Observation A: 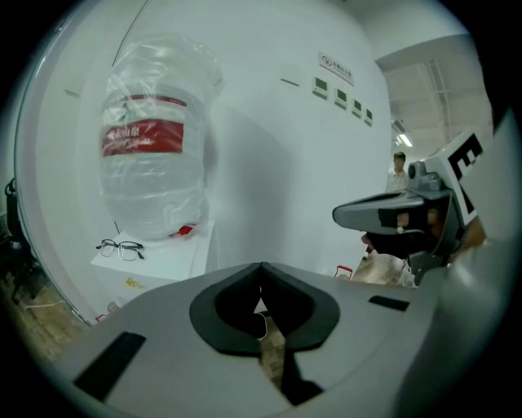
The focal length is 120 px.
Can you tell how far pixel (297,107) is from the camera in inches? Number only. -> 14.5
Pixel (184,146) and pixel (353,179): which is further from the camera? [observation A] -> pixel (353,179)
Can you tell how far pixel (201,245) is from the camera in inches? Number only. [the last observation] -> 10.2
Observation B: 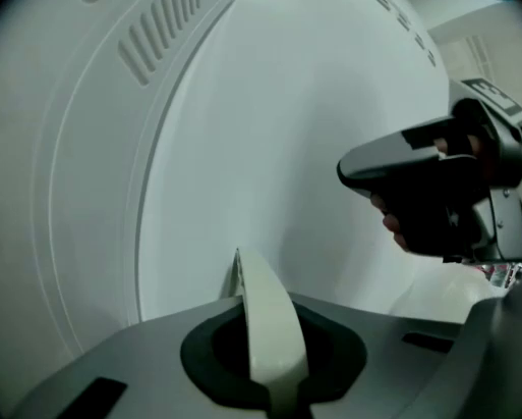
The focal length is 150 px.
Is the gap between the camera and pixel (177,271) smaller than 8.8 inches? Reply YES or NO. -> YES
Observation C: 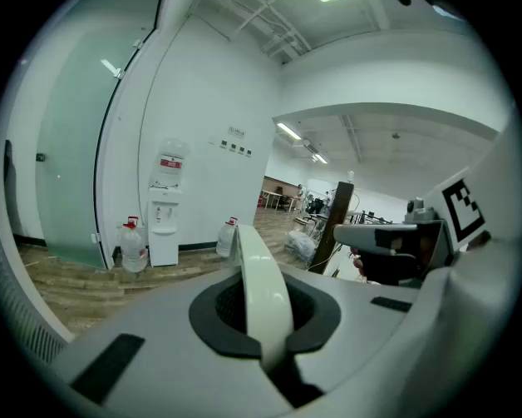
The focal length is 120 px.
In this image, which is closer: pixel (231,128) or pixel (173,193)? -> pixel (173,193)
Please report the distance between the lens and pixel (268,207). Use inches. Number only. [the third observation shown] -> 195.6
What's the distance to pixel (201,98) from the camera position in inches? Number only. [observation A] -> 7.4
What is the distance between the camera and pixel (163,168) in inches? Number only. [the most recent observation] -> 33.7
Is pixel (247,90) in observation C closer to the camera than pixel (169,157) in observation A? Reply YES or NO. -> NO
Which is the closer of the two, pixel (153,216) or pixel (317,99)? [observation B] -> pixel (153,216)
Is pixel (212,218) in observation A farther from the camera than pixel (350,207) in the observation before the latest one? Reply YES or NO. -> YES
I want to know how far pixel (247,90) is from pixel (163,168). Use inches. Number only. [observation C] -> 54.4
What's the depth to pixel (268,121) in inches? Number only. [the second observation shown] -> 6.5
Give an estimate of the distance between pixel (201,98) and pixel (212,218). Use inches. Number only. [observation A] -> 13.7
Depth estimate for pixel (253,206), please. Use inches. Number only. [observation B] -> 6.8
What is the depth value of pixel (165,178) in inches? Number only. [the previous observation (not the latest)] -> 5.8
